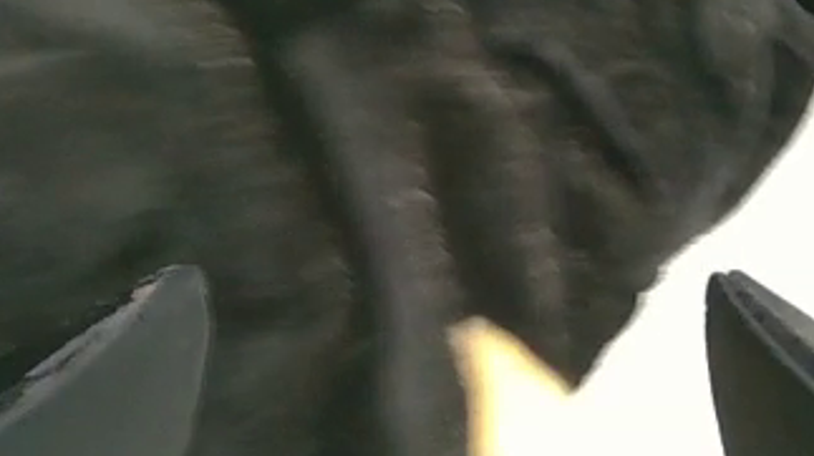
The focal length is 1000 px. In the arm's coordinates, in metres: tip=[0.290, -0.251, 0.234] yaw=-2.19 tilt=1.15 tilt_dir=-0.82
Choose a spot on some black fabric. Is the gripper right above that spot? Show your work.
Black fabric: at (91, 76)
Spot straight below the gripper: (281, 337)
Gap right in the image ≈ -0.054 m
Gap up in the image ≈ 0.066 m
Image right, in the arm's axes = (cos(yaw), sin(yaw)) = (cos(-2.19), sin(-2.19)) = (-0.580, -0.814)
Image up, in the arm's axes = (-sin(yaw), cos(yaw)) = (0.814, -0.580)
Move = gap right × image right + gap up × image up = -0.054 × (-0.580, -0.814) + 0.066 × (0.814, -0.580) = (0.085, 0.006) m
Goal = tip + move = (0.290, -0.251) + (0.085, 0.006) = (0.375, -0.245) m
Length of the move = √(0.085² + 0.006²) = 0.085 m
Lined up (within 0.02 m)? 0.085 ≥ 0.02, so no
